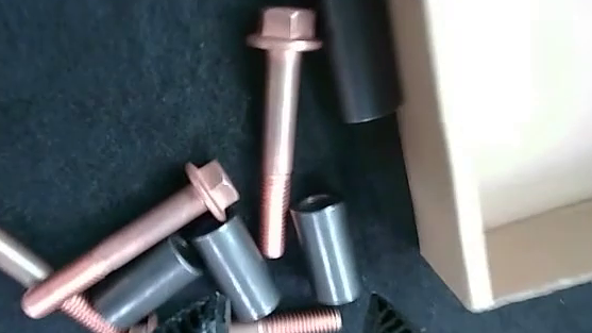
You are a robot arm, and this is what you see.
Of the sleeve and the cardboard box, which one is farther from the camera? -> The sleeve.
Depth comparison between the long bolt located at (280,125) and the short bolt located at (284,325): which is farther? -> The short bolt.
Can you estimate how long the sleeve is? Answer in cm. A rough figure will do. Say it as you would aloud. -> Four centimetres.
